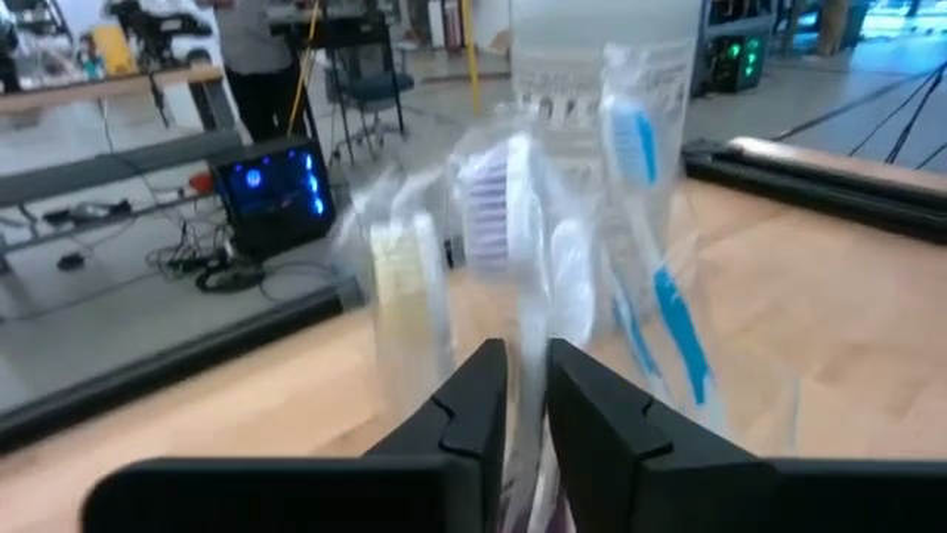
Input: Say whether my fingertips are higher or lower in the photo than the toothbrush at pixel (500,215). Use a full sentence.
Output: The fingertips are lower in the photo.
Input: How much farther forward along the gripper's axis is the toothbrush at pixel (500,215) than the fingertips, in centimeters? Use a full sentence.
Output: The remaining forward travel before the fingers are even with the toothbrush at pixel (500,215) is 1.3 cm.
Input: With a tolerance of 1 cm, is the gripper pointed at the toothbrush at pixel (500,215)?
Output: Nope.
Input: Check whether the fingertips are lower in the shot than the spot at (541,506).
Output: Nope.
